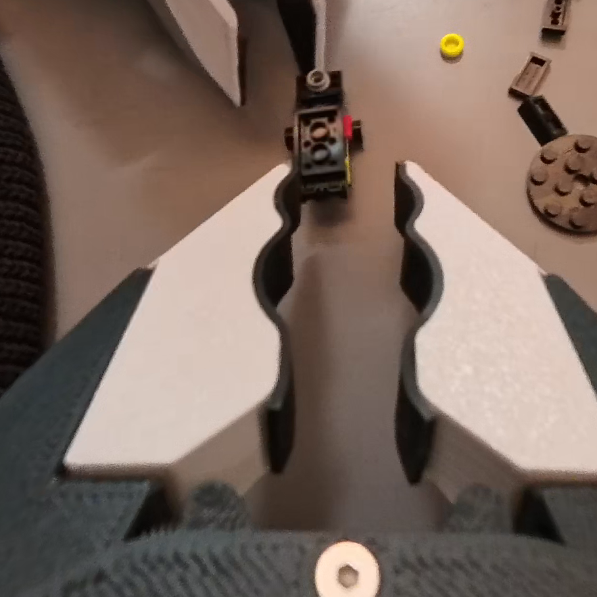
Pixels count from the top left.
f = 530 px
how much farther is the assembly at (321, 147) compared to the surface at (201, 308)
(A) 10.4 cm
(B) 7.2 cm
(B) 7.2 cm
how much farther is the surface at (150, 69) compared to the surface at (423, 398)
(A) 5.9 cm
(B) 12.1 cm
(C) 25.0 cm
(B) 12.1 cm
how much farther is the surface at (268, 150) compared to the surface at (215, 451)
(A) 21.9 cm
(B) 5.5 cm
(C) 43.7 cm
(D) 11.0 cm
(D) 11.0 cm
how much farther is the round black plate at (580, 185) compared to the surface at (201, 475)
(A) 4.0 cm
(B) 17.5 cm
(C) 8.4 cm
(C) 8.4 cm
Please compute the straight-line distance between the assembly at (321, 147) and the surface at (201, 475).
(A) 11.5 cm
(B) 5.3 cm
(A) 11.5 cm
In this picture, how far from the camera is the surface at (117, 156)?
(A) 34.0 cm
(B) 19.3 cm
(B) 19.3 cm
